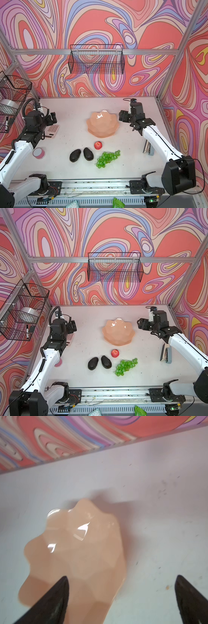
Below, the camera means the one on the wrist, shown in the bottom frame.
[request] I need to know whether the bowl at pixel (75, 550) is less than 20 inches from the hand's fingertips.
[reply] yes
